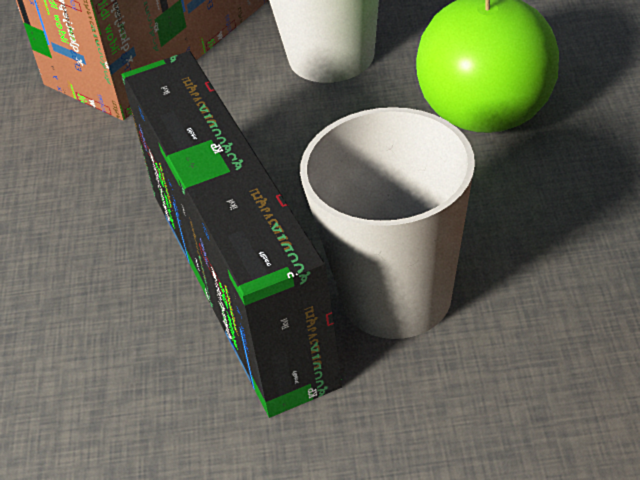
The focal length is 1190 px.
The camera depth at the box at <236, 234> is fifty-two centimetres.
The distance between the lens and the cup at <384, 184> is fifty-eight centimetres.
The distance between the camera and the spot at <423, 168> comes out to fifty-seven centimetres.
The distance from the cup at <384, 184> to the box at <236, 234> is ten centimetres.
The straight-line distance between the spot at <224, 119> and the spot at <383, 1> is twenty-four centimetres.
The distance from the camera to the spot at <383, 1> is seventy-eight centimetres.
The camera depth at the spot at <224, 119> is fifty-seven centimetres.
